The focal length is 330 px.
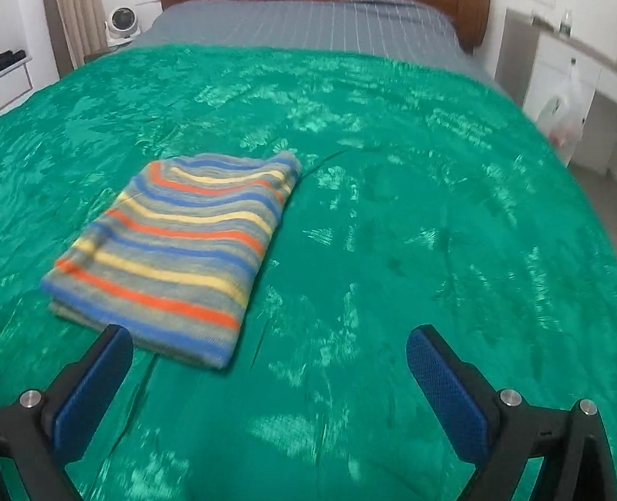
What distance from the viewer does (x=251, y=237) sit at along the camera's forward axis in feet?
0.921

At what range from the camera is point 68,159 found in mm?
393

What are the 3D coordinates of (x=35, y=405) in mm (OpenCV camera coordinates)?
(-67, 41, 55)

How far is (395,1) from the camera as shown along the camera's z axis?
1.091 meters

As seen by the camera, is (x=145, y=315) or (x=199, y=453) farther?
(x=145, y=315)

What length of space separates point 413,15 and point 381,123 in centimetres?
101.4

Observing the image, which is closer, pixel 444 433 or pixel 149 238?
pixel 444 433

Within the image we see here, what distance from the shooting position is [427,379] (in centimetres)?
10.1

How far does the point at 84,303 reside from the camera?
0.219m

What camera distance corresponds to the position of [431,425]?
195 millimetres

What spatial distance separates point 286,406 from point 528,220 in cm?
34.8

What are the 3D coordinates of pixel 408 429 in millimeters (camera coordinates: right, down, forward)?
(71, 121, 193)

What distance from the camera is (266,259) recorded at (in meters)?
0.286

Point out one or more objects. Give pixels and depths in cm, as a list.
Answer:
- blanket [422, 214]: 34.0 cm

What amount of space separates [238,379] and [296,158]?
278 millimetres

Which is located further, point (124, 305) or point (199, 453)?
point (124, 305)

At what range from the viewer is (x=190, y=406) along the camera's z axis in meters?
0.194

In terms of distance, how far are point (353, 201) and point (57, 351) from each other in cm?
32.2
